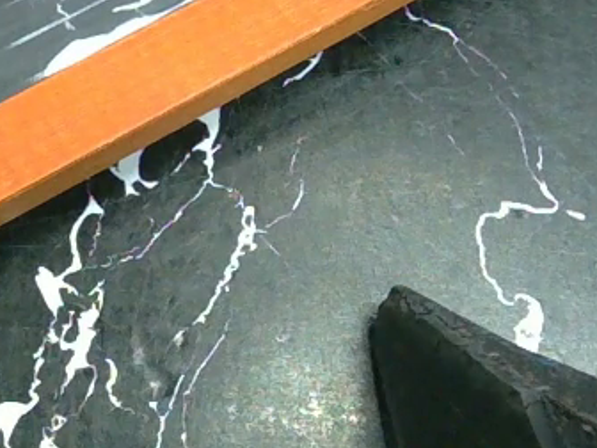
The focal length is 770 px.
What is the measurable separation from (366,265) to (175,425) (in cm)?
5.0

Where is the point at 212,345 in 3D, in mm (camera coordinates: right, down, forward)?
(-17, 24, 154)

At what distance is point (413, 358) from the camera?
0.136 meters

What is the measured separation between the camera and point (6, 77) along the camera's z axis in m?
0.167

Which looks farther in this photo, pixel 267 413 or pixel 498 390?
pixel 267 413

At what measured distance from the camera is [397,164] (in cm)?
17.0

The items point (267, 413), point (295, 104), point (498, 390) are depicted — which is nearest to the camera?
point (498, 390)

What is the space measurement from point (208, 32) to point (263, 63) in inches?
0.49

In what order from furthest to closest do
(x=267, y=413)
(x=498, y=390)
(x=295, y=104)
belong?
(x=295, y=104) > (x=267, y=413) > (x=498, y=390)

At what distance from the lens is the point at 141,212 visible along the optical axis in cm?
16.1

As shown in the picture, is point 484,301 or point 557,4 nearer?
point 484,301

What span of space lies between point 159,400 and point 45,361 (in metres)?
0.024

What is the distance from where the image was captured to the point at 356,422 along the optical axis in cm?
15.1

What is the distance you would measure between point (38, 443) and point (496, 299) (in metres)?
0.095

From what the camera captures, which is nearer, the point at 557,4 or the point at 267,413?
the point at 267,413

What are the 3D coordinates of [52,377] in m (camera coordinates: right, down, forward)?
(-0.049, 0.031, 0.148)

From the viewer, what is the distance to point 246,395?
15.1 centimetres

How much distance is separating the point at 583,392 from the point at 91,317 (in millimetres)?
93

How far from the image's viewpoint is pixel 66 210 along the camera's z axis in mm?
159

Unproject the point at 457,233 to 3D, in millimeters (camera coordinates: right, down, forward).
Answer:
(32, 2, 166)

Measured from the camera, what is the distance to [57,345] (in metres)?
0.150

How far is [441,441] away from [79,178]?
7.8 centimetres

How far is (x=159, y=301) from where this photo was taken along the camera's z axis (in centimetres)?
15.5
